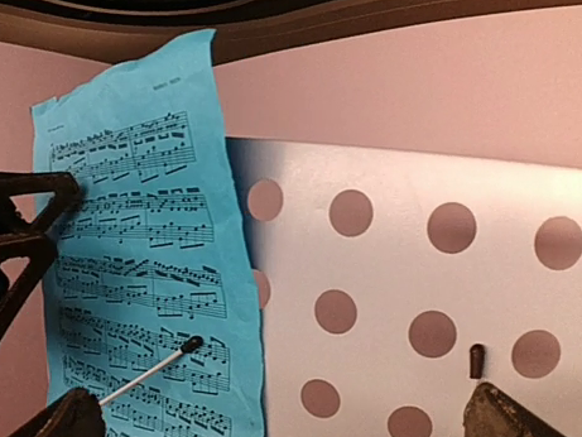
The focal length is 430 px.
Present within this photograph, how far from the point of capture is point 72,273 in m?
0.267

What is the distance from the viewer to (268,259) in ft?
0.652

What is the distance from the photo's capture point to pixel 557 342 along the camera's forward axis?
0.459 feet

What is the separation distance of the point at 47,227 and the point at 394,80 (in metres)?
0.511

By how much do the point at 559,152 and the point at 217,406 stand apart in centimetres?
48.4

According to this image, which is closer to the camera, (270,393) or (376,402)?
(376,402)

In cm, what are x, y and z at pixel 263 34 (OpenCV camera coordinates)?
(-18.3, -124.0, 271.5)

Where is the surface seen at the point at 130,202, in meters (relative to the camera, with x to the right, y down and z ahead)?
(-0.094, -0.008, 0.239)

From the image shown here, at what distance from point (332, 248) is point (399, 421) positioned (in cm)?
8.3

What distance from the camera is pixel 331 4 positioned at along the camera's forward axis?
240.2 centimetres

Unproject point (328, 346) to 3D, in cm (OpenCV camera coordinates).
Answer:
(1.7, 5.7, 18.5)

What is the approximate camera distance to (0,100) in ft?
2.044

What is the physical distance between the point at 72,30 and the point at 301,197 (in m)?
3.310

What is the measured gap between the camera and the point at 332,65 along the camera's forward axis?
0.663 m

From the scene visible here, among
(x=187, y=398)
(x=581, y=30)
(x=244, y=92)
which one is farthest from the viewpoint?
(x=244, y=92)

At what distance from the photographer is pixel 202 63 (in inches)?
8.04

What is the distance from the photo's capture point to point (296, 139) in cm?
71.2

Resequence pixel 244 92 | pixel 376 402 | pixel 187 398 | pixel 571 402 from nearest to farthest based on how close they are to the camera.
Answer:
1. pixel 571 402
2. pixel 376 402
3. pixel 187 398
4. pixel 244 92

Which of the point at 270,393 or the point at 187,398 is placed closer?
the point at 270,393

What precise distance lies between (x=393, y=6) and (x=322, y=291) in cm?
239.4

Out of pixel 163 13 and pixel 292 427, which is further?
pixel 163 13

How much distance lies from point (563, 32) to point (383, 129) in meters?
0.299

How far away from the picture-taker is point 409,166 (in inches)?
6.63
